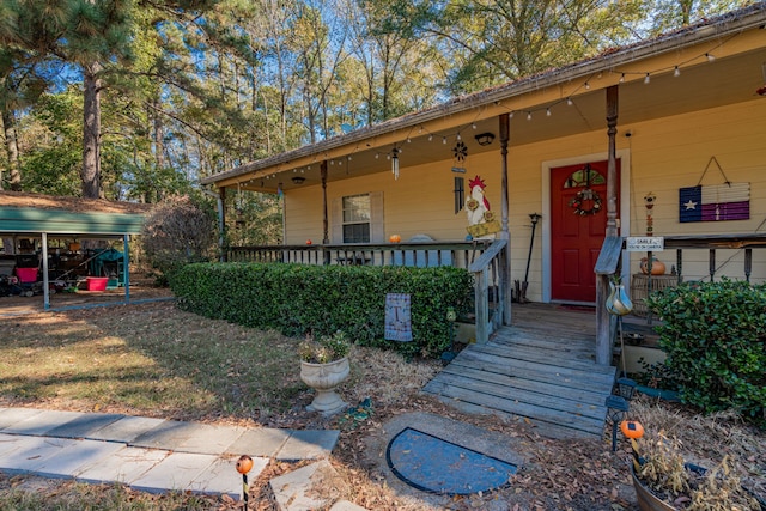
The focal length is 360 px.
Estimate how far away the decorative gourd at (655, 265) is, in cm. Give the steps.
Edges: (639, 265), (666, 267)
True span ~ 35.0 cm
Apparent span = sqrt((666 - 639)**2 + (267 - 265)**2) = 27 px
Distance = focal length * true span / apparent span = 360 * 35.0 / 27 = 466.7 cm
